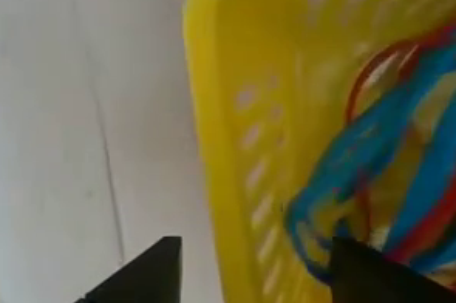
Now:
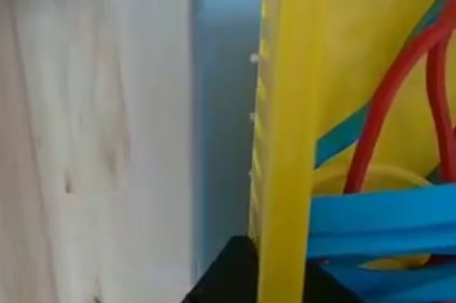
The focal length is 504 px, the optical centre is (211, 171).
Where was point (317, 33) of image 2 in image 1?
moved
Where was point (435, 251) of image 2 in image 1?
moved
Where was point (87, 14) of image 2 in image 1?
out of view
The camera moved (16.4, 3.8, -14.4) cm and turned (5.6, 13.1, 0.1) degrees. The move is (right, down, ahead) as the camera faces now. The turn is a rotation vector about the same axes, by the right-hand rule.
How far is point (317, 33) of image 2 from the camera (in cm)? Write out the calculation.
Same point in image 1: it moved, so can't triangulate
Depth ≈ 5.8 cm
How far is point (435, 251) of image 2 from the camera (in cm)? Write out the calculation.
Same point in image 1: it moved, so can't triangulate
Depth ≈ 13.3 cm
